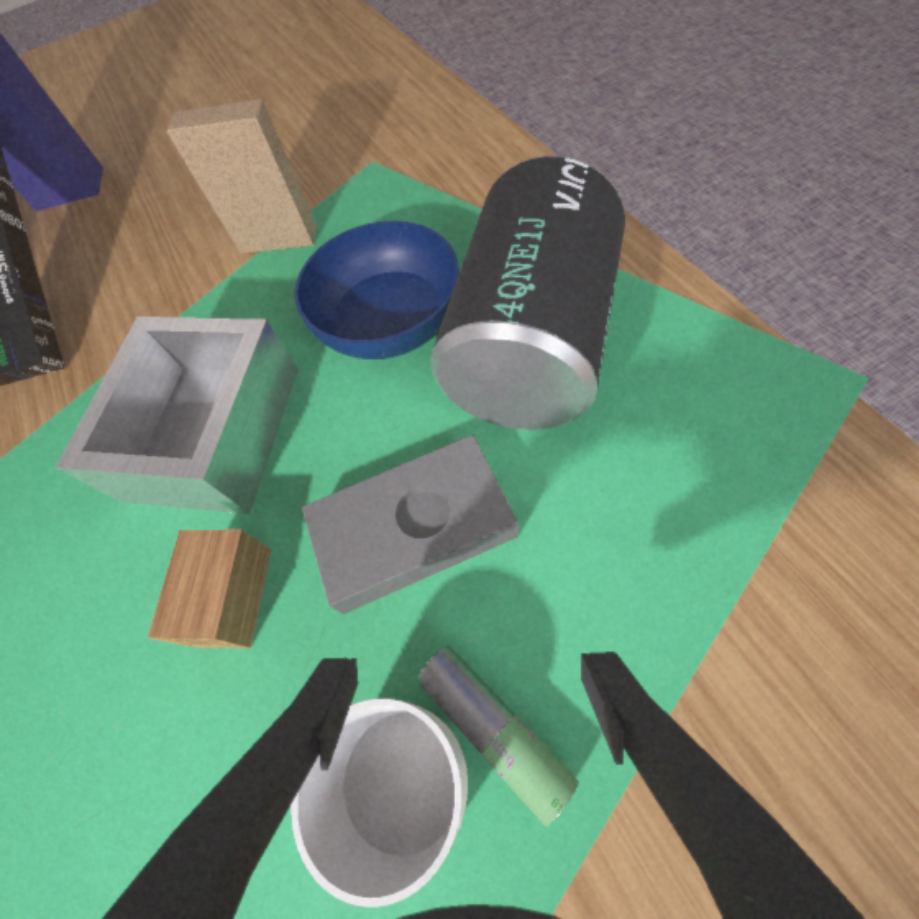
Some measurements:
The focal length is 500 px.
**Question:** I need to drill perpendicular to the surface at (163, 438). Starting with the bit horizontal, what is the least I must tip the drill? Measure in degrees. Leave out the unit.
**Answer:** 90

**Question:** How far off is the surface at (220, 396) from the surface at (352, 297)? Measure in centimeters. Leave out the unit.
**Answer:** 11

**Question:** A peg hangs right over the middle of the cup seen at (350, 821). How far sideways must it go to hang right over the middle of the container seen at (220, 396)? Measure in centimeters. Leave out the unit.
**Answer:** 20

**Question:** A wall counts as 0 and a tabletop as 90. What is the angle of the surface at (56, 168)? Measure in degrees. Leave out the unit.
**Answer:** 0

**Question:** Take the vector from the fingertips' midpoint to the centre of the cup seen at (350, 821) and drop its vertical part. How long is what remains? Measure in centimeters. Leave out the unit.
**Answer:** 4

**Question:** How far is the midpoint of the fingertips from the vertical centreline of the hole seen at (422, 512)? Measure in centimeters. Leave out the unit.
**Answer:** 7

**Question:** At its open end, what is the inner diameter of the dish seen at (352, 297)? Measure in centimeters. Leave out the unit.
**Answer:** 9

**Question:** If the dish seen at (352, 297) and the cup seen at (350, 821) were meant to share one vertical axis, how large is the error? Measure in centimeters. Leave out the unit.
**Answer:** 23

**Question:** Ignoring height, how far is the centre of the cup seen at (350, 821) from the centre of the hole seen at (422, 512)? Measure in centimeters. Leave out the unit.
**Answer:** 10

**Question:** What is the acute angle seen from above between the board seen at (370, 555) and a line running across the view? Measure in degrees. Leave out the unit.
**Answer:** 23

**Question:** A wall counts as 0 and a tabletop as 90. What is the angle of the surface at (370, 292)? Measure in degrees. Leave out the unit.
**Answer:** 90

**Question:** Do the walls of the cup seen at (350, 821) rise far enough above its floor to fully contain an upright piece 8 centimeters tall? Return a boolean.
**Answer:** False

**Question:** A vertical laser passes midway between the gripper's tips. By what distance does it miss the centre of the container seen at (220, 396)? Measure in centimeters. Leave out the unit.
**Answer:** 19

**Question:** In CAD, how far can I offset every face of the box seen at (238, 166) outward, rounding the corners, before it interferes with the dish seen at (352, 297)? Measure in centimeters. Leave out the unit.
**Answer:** 4

